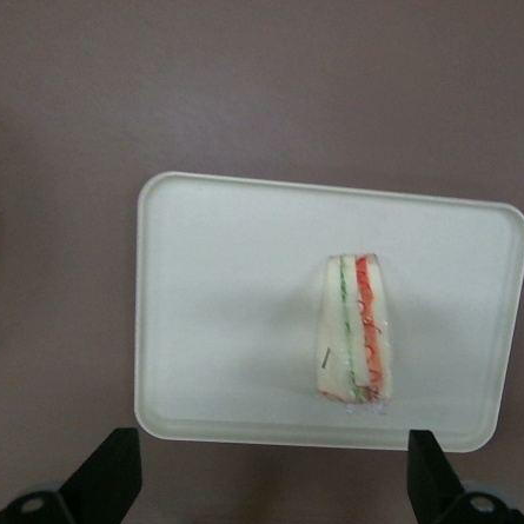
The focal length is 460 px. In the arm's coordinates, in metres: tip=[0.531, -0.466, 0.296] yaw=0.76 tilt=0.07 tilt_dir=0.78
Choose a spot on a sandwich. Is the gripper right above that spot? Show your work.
Sandwich: at (352, 329)
Spot straight below the gripper: (277, 293)
Offset right in the picture ≈ 0.065 m
Offset up in the picture ≈ -0.022 m
Picture right, in the arm's axes = (cos(yaw), sin(yaw)) = (cos(0.76), sin(0.76)) = (0.725, 0.689)
Picture up, in the arm's axes = (-sin(yaw), cos(yaw)) = (-0.689, 0.725)
Move = offset right × picture right + offset up × picture up = 0.065 × (0.725, 0.689) + (-0.022) × (-0.689, 0.725) = (0.062, 0.029) m
Goal = tip + move = (0.531, -0.466) + (0.062, 0.029) = (0.593, -0.437) m
Length of the move = √(0.062² + 0.029²) = 0.068 m
Lined up (within 0.02 m)? 0.068 ≥ 0.02, so no
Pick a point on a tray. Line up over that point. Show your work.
Tray: at (216, 296)
Spot straight below the gripper: (277, 293)
Offset right in the picture ≈ -0.060 m
Offset up in the picture ≈ -0.001 m
Picture right, in the arm's axes = (cos(yaw), sin(yaw)) = (cos(0.76), sin(0.76)) = (0.725, 0.689)
Picture up, in the arm's axes = (-sin(yaw), cos(yaw)) = (-0.689, 0.725)
Move = offset right × picture right + offset up × picture up = -0.060 × (0.725, 0.689) + (-0.001) × (-0.689, 0.725) = (-0.043, -0.042) m
Goal = tip + move = (0.531, -0.466) + (-0.043, -0.042) = (0.488, -0.508) m
Length of the move = √((-0.043)² + (-0.042)²) = 0.060 m
Lined up before the move (within 0.02 m)? 0.060 ≥ 0.02, so no
